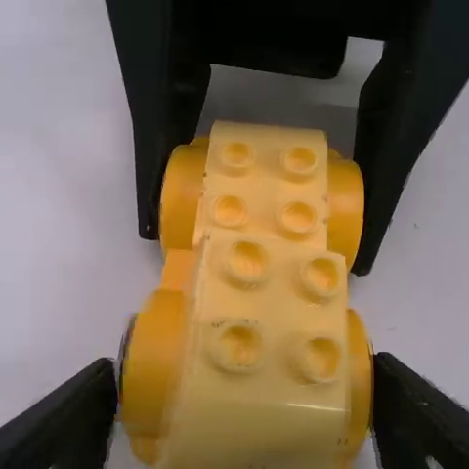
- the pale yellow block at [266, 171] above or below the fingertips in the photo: above
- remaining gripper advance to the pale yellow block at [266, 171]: 2.6 cm
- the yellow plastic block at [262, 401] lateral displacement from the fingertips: right by 0.3 cm
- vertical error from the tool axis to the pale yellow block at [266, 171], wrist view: up by 4.5 cm
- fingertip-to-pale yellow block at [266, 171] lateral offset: right by 0.6 cm
